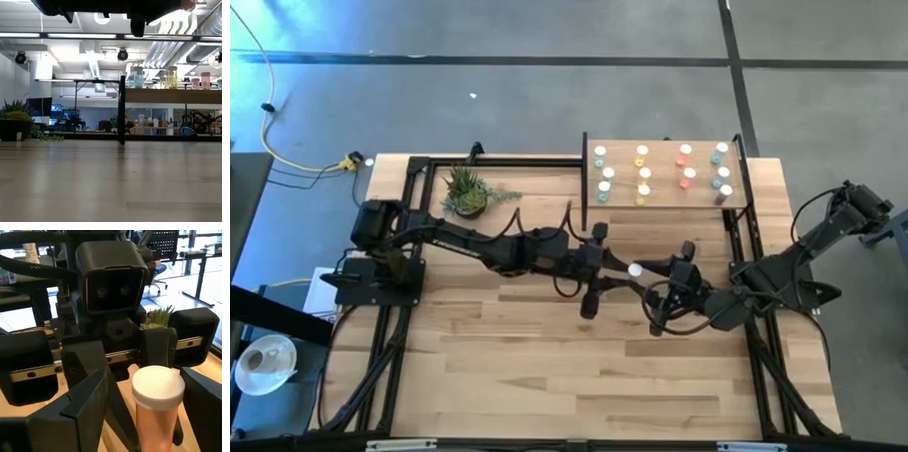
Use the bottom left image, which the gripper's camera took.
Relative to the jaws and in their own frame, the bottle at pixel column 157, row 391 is 0.4 centimeters to the right, 0.1 centimeters down and 1.4 centimeters back.
